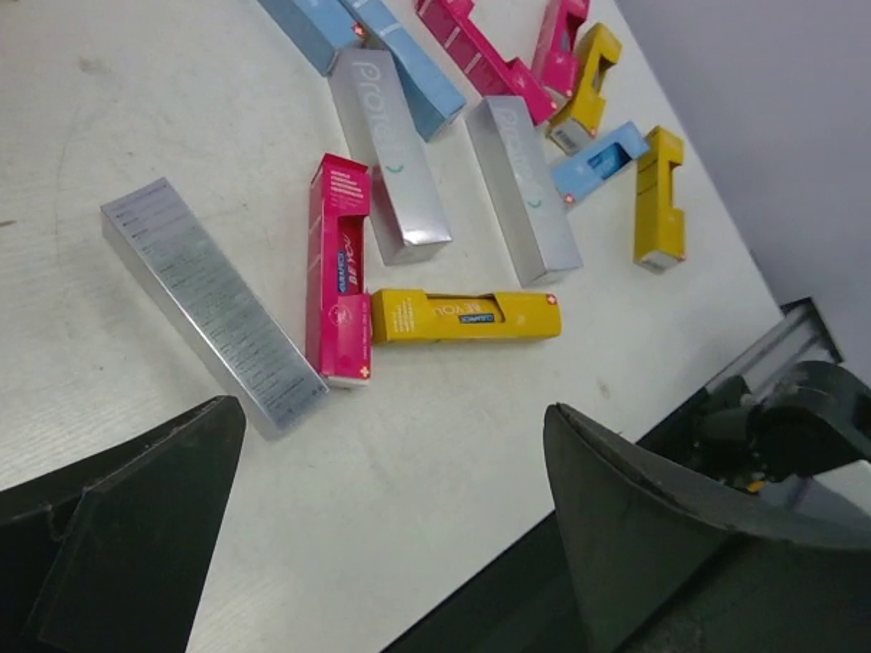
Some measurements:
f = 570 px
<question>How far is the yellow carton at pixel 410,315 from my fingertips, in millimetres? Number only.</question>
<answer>260</answer>
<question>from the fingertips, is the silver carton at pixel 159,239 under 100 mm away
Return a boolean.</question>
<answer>false</answer>
